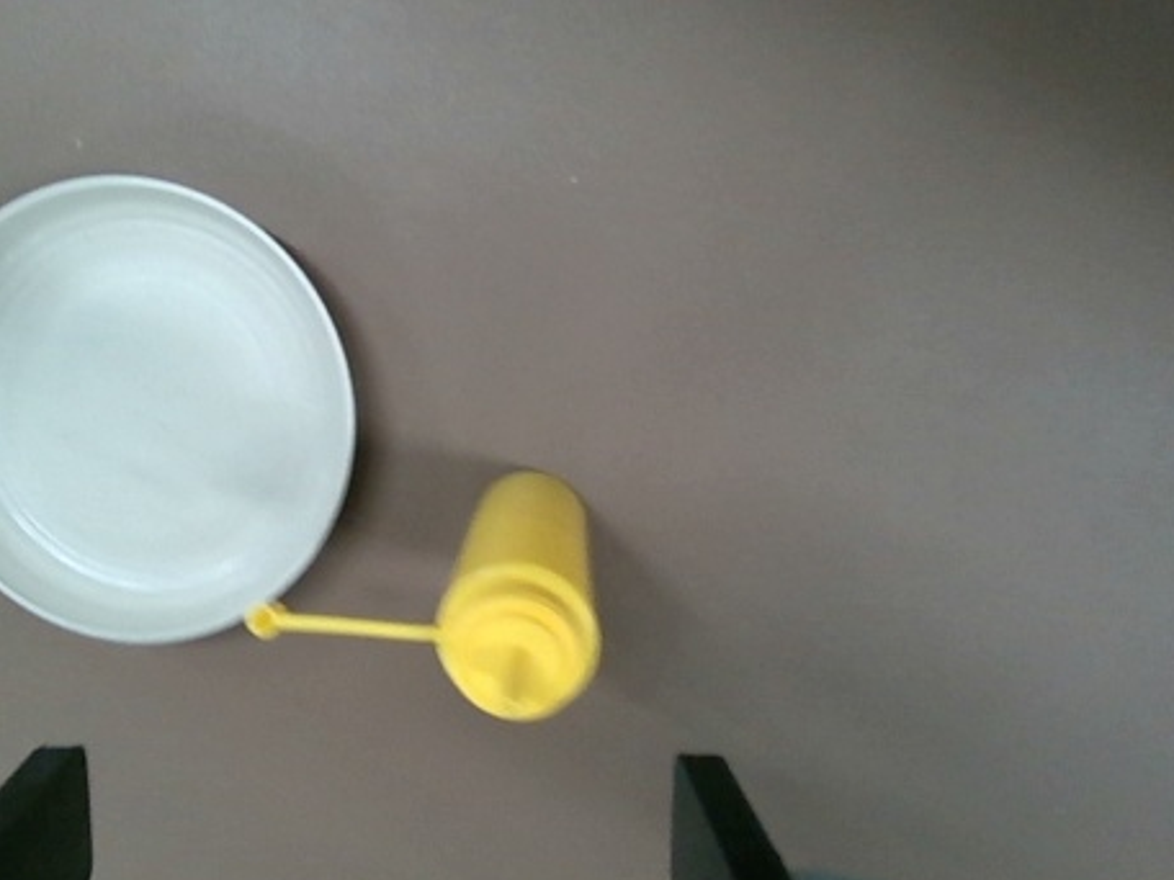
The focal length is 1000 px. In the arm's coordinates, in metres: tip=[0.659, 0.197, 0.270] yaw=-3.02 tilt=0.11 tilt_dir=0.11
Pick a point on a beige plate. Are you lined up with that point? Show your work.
Beige plate: pixel (130, 402)
Spot straight below the gripper: (484, 510)
Error right in the image ≈ -0.160 m
Error up in the image ≈ 0.036 m
Image right, in the arm's axes = (cos(yaw), sin(yaw)) = (cos(-3.02), sin(-3.02)) = (-0.993, -0.121)
Image up, in the arm's axes = (-sin(yaw), cos(yaw)) = (0.121, -0.993)
Move = error right * image right + error up * image up = -0.160 * (-0.993, -0.121) + 0.036 * (0.121, -0.993) = (0.163, -0.016) m
New position = tip + move = (0.659, 0.197) + (0.163, -0.016) = (0.822, 0.181) m
Length of the move = sqrt(0.163^2 + (-0.016)^2) = 0.164 m
Lined up (within 0.02 m)? 0.164 >= 0.02, so no
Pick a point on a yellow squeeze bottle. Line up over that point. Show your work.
Yellow squeeze bottle: pixel (521, 590)
Spot straight below the gripper: (484, 510)
Error right in the image ≈ 0.016 m
Error up in the image ≈ -0.006 m
Image right, in the arm's axes = (cos(yaw), sin(yaw)) = (cos(-3.02), sin(-3.02)) = (-0.993, -0.121)
Image up, in the arm's axes = (-sin(yaw), cos(yaw)) = (0.121, -0.993)
Move = error right * image right + error up * image up = 0.016 * (-0.993, -0.121) + (-0.006) * (0.121, -0.993) = (-0.017, 0.004) m
New position = tip + move = (0.659, 0.197) + (-0.017, 0.004) = (0.642, 0.201) m
Length of the move = sqrt((-0.017)^2 + 0.004^2) = 0.017 m
Lined up already (within 0.02 m)? 0.017 < 0.02, so yes
